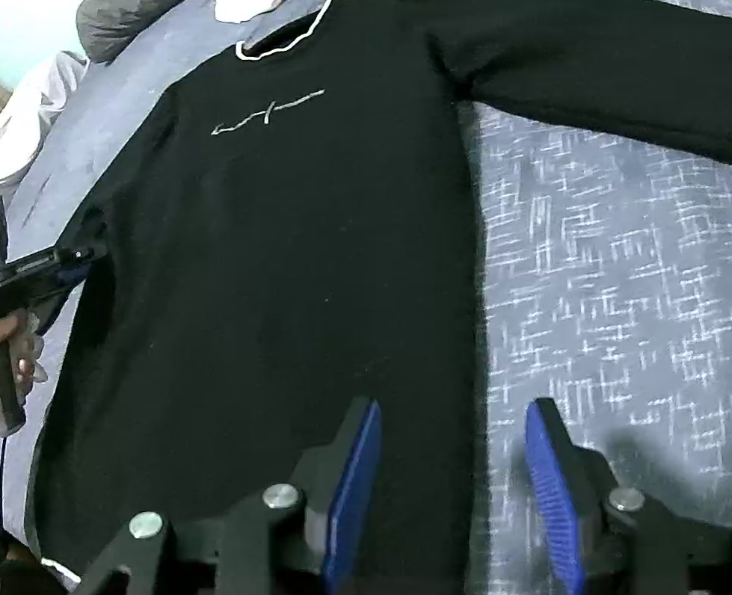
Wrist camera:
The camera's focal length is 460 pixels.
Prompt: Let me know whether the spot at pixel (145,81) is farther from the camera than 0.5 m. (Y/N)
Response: Y

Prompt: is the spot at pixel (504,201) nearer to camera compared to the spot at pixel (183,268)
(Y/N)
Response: Y

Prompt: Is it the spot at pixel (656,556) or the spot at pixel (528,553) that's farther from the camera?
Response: the spot at pixel (528,553)

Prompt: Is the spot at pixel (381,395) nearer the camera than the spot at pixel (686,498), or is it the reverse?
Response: the spot at pixel (686,498)

